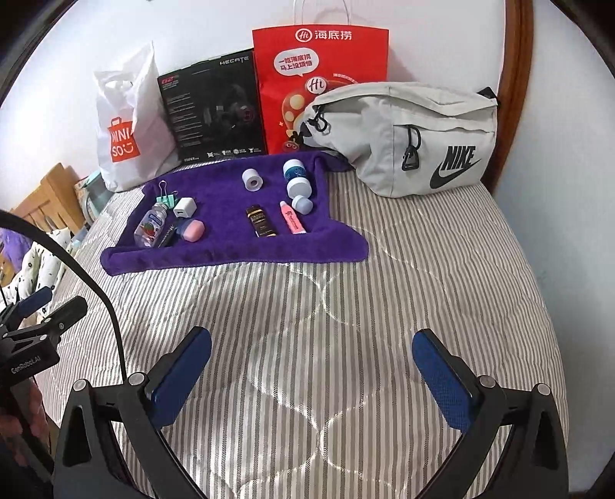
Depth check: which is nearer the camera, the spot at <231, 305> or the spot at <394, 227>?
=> Pretty sure it's the spot at <231, 305>.
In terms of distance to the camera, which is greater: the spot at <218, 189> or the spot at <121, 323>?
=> The spot at <218, 189> is deeper.
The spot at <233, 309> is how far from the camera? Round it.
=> Roughly 0.25 meters.
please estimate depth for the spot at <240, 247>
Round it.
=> About 0.27 meters.
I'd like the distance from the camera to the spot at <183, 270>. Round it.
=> Roughly 0.29 meters from the viewpoint.
